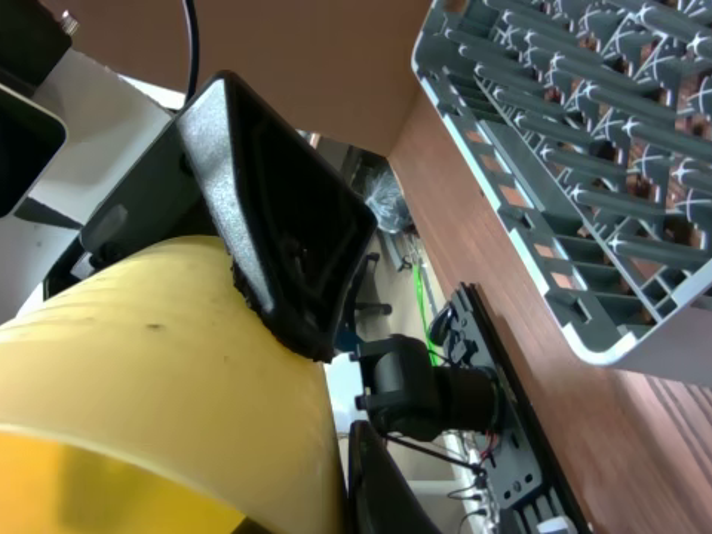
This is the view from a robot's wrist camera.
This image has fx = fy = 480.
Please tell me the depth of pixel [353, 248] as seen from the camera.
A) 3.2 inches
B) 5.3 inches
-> B) 5.3 inches
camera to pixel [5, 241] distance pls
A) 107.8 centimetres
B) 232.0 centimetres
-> B) 232.0 centimetres
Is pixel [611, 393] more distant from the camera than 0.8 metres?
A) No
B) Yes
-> A) No
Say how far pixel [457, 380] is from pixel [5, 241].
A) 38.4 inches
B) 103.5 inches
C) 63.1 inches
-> B) 103.5 inches
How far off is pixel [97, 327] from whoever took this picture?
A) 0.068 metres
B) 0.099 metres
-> A) 0.068 metres
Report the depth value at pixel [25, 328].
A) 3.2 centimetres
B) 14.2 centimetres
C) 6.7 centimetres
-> C) 6.7 centimetres
